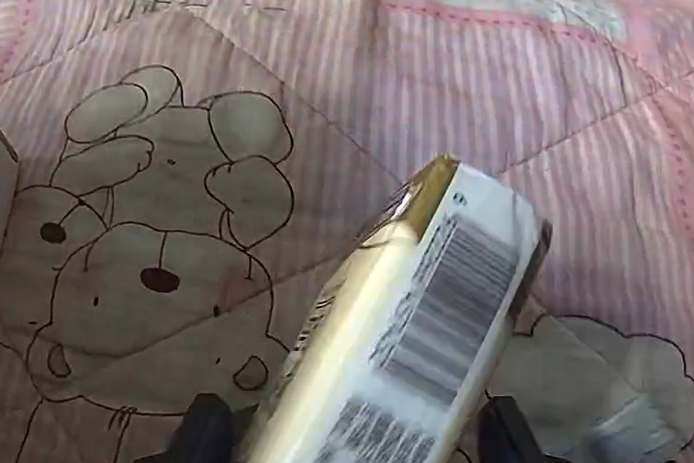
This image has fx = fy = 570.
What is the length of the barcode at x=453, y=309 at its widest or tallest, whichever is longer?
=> roughly 0.030 metres
